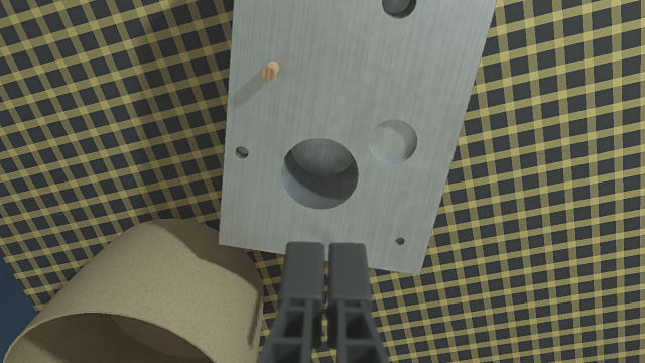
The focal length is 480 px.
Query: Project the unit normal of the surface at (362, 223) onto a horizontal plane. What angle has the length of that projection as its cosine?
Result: about 90°
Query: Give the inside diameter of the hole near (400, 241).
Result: about 0.006 m
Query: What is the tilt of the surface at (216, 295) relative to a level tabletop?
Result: about 88°
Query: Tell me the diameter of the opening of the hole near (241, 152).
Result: about 0.008 m
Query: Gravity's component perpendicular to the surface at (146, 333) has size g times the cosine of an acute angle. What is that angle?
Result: about 0°
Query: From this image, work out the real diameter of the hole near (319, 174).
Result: about 0.047 m
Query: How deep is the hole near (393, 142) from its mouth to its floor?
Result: about 0.005 m
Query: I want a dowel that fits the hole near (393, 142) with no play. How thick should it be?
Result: about 0.028 m
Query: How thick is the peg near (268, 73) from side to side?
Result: about 0.007 m
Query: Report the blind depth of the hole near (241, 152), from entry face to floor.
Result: about 0.008 m
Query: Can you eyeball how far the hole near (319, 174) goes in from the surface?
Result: about 0.052 m
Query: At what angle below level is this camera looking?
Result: about 65°
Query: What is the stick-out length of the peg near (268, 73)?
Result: about 0.016 m
